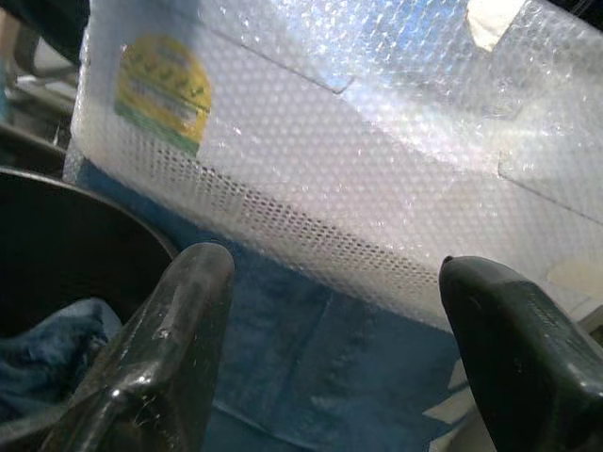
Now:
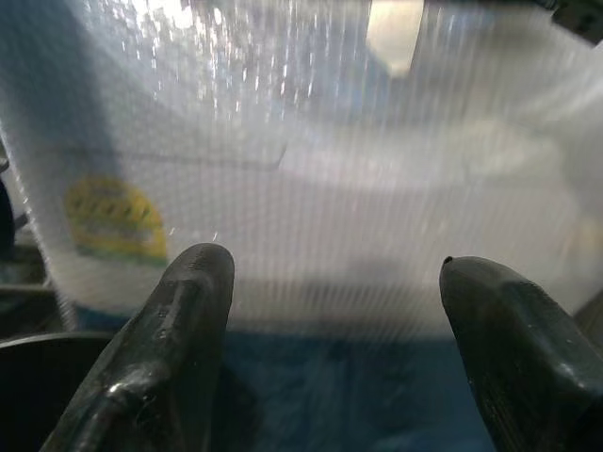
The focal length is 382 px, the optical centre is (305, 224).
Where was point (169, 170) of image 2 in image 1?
[240, 58]
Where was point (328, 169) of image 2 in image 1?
[383, 115]
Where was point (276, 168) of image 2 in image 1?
[338, 94]
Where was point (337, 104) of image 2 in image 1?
[417, 57]
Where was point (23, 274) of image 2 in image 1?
[34, 126]
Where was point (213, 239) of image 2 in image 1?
[250, 142]
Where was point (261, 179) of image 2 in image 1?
[320, 99]
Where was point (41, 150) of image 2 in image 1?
out of view
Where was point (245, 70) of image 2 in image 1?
out of view
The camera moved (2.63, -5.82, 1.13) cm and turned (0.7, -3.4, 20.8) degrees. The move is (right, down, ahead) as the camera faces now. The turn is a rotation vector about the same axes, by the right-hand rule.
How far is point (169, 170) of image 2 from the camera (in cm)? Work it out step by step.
Match in image 1: (240, 58)
Lens distortion: small
Corrected for the turn = (240, 58) rotated by (-0.7, 3.4, -20.8) degrees = (210, 95)
Parallax in y = 95 - 170 = -75 px
Pixels from centre = 95 - 224 = -129 px
Depth = (focal length * move down - pixels from centre * move ahead) / parallax = (382 * (-5.82) - (-129) * 1.13) / (-75) = (-2223.24 - (-145.77)) / (-75) = -2077.47 / (-75) = 27.7 cm
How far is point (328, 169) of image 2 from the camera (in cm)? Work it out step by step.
Match in image 1: (383, 115)
Lens distortion: small
Corrected for the turn = (383, 115) rotated by (-0.7, 3.4, -20.8) degrees = (363, 94)
Parallax in y = 94 - 169 = -75 px
Pixels from centre = 94 - 224 = -130 px
Depth = (focal length * move down - pixels from centre * move ahead) / parallax = (382 * (-5.82) - (-130) * 1.13) / (-75) = (-2223.24 - (-146.9)) / (-75) = -2076.34 / (-75) = 27.7 cm
